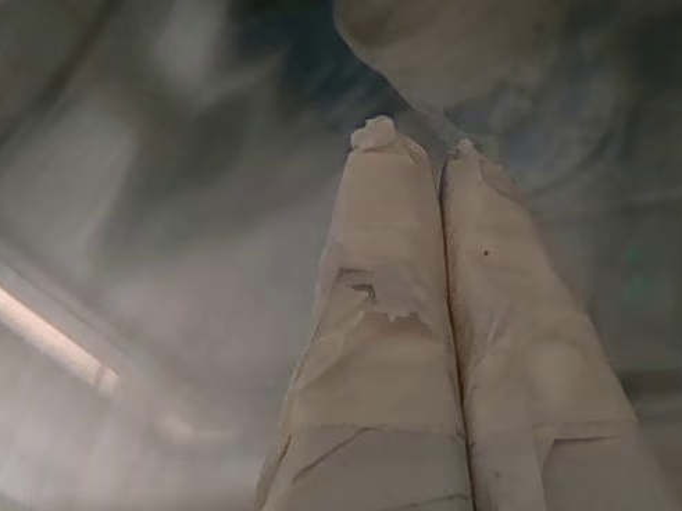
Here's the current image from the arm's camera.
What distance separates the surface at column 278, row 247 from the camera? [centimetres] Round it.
It's about 39 cm away.
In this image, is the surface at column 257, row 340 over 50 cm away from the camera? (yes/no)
No.
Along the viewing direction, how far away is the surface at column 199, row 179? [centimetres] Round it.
That's 39 cm.
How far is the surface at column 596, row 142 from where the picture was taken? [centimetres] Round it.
Roughly 31 cm.
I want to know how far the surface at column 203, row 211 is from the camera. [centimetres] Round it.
39 cm.
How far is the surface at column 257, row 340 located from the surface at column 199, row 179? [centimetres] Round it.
Looks like 8 cm.
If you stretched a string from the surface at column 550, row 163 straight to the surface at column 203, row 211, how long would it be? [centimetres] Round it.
Approximately 15 cm.
